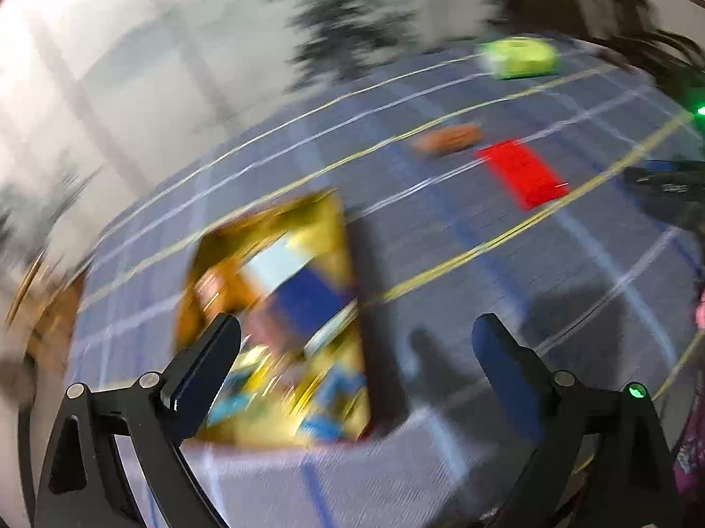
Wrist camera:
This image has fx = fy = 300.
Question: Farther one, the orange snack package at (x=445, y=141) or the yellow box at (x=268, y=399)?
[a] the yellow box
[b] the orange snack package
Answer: [b]

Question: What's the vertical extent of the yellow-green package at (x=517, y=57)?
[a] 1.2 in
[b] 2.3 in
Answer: [b]

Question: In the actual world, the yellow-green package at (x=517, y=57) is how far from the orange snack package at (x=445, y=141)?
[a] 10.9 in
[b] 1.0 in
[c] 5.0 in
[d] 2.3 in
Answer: [a]

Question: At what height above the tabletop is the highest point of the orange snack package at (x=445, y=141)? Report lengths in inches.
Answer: 0.8 in

